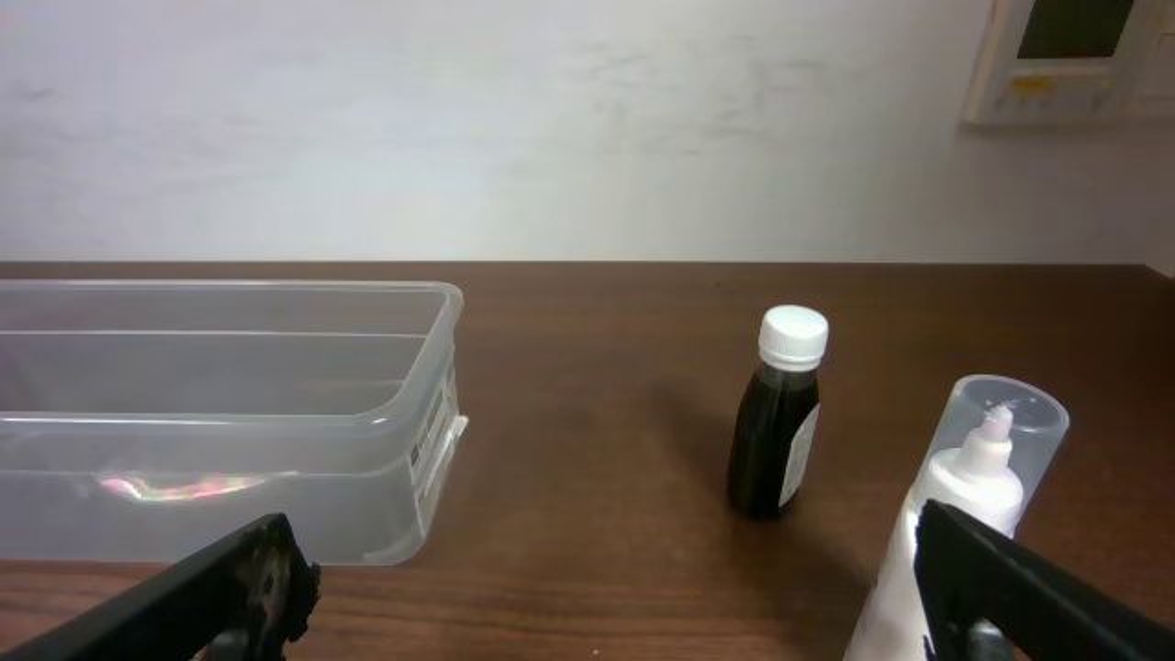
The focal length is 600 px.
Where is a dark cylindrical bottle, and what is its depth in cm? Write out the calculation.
Position in the image: (781, 397)
Edge pixels: (742, 404), (815, 421)
Size in the image = sqrt((815 - 742)^2 + (421 - 404)^2) = 75 px
Actual size ≈ 3.7 cm
Depth = focal length * actual size / size in the image = 600 * 3.7 / 75 = 29.6 cm
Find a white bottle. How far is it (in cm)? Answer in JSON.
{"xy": [968, 480], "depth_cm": 17.3}
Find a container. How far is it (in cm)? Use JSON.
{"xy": [230, 401], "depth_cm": 39.1}
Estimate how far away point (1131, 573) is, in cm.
28.8
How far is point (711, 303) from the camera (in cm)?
54.3
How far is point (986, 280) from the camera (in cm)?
58.0
